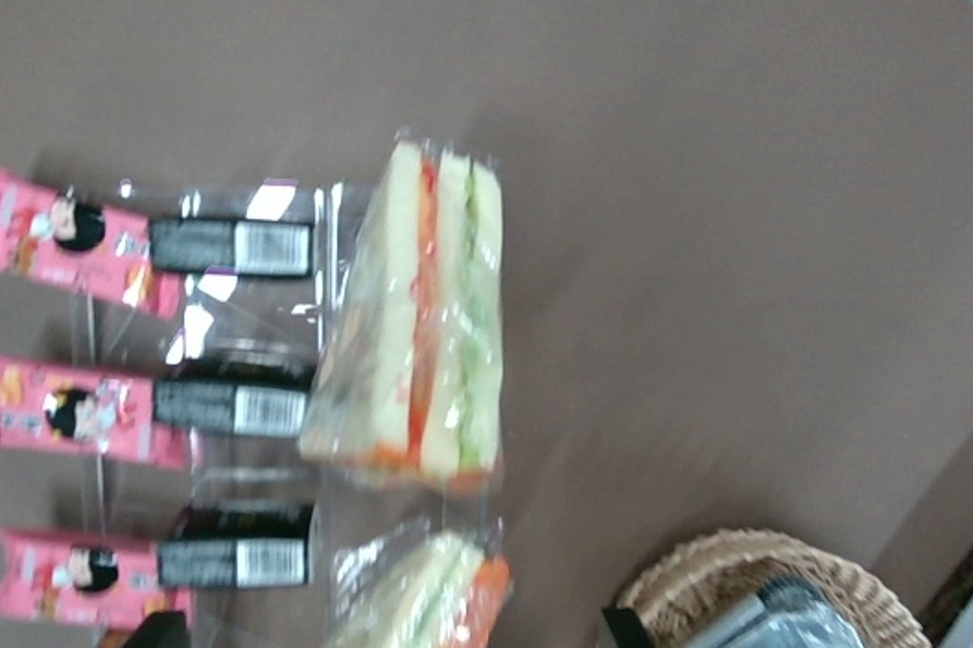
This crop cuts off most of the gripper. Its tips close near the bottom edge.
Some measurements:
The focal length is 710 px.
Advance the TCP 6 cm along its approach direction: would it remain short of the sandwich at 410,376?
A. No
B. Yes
B.
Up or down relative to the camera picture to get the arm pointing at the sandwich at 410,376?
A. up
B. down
A.
